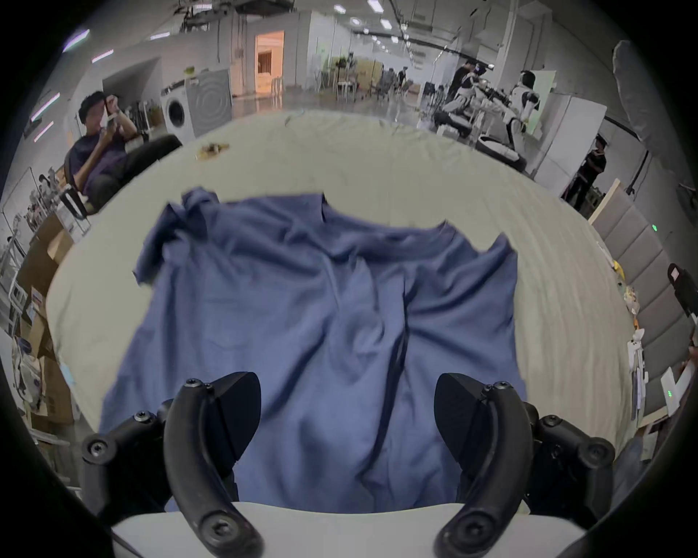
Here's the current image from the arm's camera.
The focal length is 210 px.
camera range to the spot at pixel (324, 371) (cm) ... 15
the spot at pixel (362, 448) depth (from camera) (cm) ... 12
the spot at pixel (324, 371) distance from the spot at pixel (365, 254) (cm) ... 12
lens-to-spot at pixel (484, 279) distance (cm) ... 21
